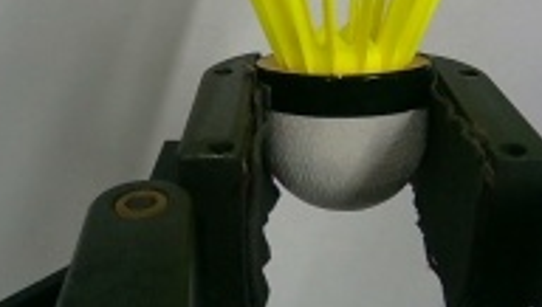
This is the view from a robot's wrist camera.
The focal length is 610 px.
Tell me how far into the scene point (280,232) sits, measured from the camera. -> Point (280,232) appears at a camera distance of 20.5 cm.
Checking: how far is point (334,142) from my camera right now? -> Looking through the camera, point (334,142) is about 9.1 cm away.
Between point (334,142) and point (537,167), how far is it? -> Measured point to point, point (537,167) and point (334,142) are 2.9 cm apart.
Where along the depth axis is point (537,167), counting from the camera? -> In camera coordinates, point (537,167) has a depth of 7.3 cm.
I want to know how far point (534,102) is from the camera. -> The distance between the lens and point (534,102) is 21.5 cm.
